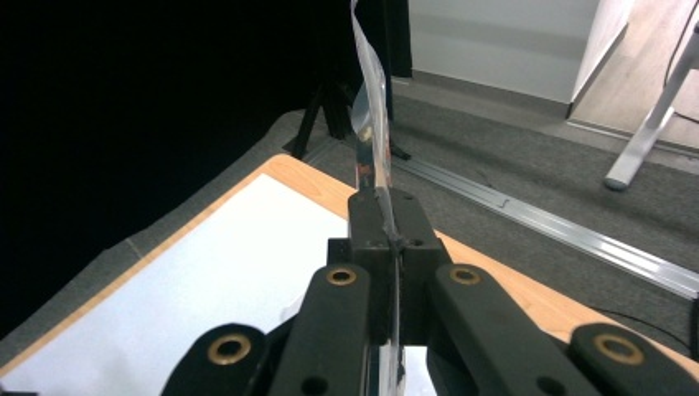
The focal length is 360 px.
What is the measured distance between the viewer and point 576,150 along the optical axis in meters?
1.360

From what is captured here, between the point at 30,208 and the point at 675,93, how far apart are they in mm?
2052

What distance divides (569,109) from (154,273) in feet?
5.243

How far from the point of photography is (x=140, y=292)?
0.476 meters

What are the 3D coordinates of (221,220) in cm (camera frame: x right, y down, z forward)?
(-19.1, 3.4, 53.9)

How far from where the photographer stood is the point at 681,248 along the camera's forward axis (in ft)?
3.393

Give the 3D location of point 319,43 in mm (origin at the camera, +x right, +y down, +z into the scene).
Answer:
(-114, -586, 1362)

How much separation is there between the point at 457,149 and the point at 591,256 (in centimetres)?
63.0

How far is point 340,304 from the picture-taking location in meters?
0.063

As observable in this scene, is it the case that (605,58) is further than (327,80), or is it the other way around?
(605,58)

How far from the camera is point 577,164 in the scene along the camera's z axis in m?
1.314

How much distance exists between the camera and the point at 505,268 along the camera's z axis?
421 millimetres

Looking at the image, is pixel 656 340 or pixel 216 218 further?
pixel 656 340

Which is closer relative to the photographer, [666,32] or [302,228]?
[302,228]

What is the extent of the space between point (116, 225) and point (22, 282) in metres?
0.295

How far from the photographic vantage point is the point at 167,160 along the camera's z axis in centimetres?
127.3

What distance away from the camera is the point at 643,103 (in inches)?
56.96
